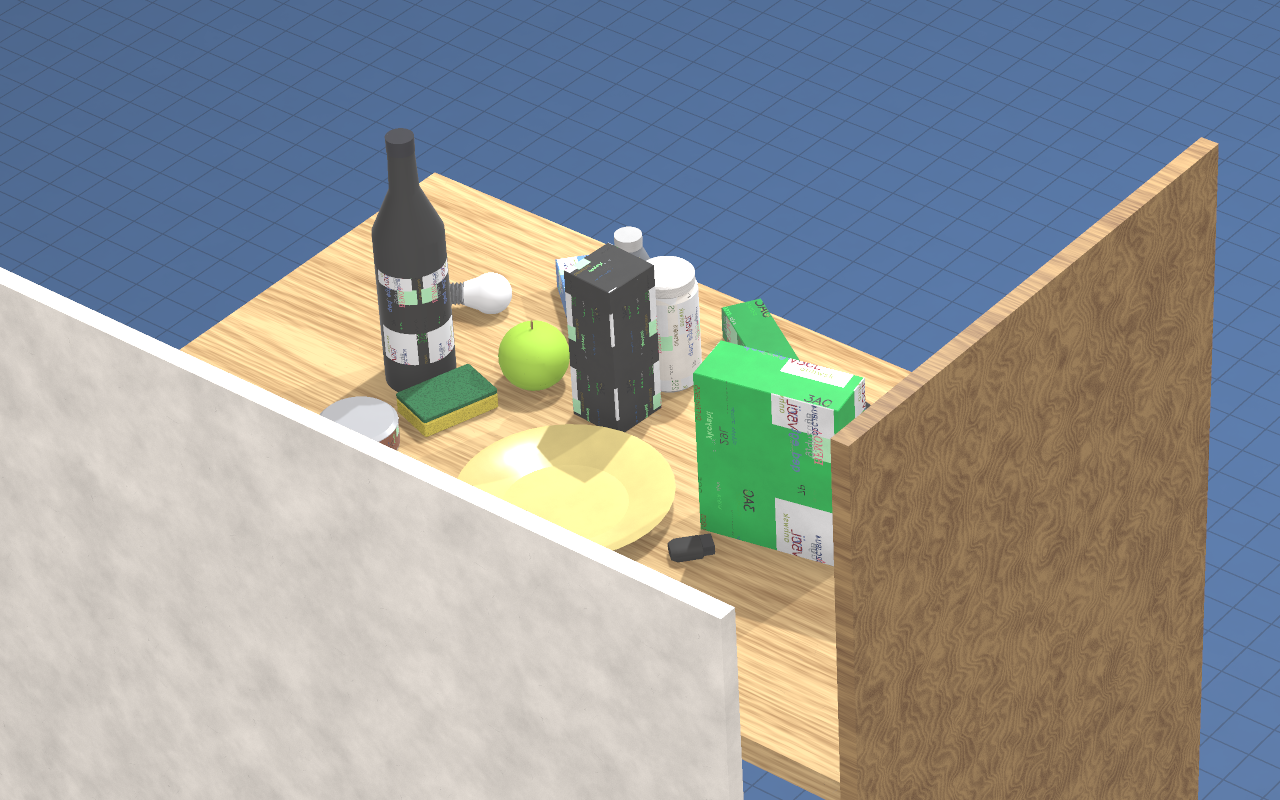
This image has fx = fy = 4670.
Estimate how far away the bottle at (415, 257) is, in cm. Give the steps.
Physical size ≈ 7.5 cm
Opposite edges: (374, 262), (446, 255)
Apparent size = √((446 − 374)² + (262 − 255)²) = 72 px
Distance from the camera = focal length × physical size / apparent size = 4670 × 7.5 / 72 = 486.5 cm
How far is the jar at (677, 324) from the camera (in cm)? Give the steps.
Physical size ≈ 14.4 cm
Opposite edges: (670, 256), (684, 389)
Apparent size = √((684 − 670)² + (389 − 256)²) = 134 px
Distance from the camera = focal length × physical size / apparent size = 4670 × 14.4 / 134 = 501.9 cm
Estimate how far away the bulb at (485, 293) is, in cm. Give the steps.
Physical size ≈ 6.7 cm
Opposite edges: (450, 293), (511, 293)
Apparent size = 511 − 450 = 61 px
Distance from the camera = focal length × physical size / apparent size = 4670 × 6.7 / 61 = 512.9 cm
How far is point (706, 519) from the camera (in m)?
4.689
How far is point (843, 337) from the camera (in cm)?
602.4
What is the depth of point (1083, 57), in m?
6.540
